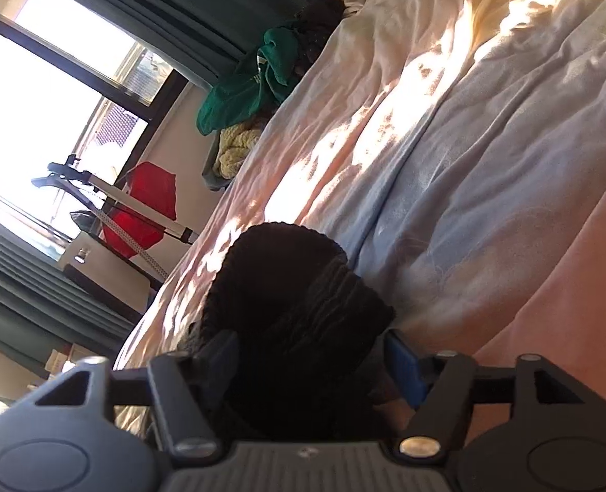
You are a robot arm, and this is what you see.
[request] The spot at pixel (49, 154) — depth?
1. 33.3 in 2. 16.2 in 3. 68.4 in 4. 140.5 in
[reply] 3. 68.4 in
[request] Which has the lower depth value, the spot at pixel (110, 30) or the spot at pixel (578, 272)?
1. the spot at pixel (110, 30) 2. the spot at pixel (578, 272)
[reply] 2. the spot at pixel (578, 272)
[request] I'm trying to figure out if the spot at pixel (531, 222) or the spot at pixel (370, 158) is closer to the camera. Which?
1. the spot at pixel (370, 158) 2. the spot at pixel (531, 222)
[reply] 2. the spot at pixel (531, 222)
